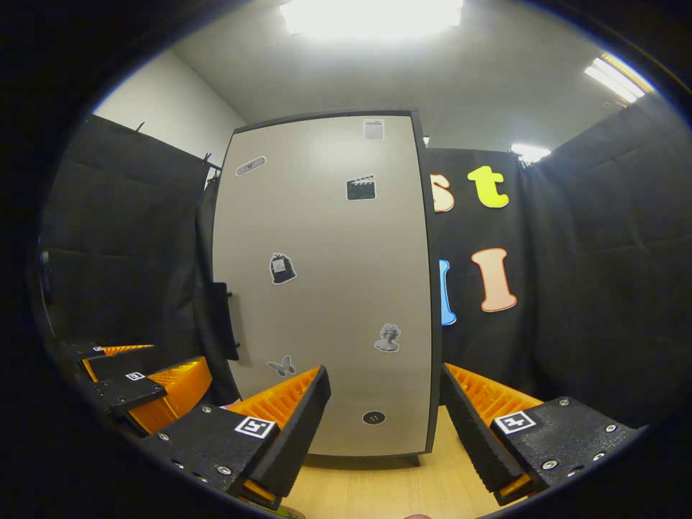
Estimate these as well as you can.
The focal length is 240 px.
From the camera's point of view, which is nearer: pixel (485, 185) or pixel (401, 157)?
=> Pixel (401, 157) is closer to the camera.
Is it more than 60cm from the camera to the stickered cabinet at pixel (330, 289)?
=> Nope.
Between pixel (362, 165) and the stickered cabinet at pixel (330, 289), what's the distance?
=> roughly 21.3cm
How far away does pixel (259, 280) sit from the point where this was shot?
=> Its depth is about 32.4cm.
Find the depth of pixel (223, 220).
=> Its depth is about 34.1cm.
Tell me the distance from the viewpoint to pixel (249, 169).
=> I'd estimate 34.6cm.
